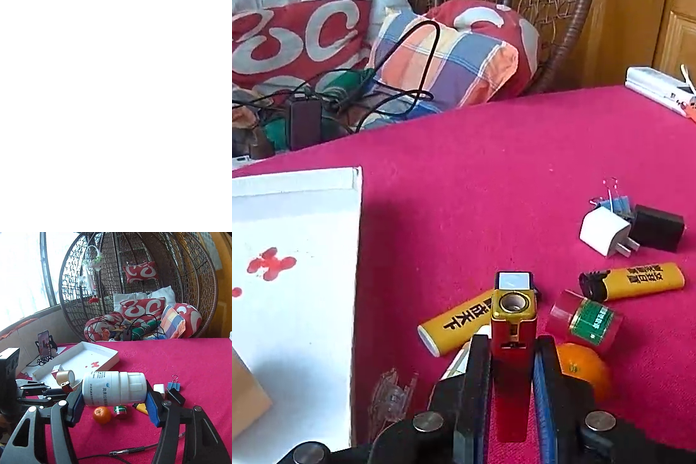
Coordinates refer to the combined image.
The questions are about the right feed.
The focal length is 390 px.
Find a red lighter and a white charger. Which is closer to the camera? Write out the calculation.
Red lighter: pixel (512, 348), depth ≈ 10.6 cm
White charger: pixel (605, 232), depth ≈ 28.3 cm
Compare the depths: 10.6 < 28.3
Closer: red lighter
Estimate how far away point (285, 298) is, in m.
0.231
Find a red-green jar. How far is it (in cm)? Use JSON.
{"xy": [586, 323], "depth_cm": 21.3}
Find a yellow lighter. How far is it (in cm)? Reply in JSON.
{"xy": [455, 326], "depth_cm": 22.0}
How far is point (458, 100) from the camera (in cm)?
51.3
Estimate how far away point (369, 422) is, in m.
0.171
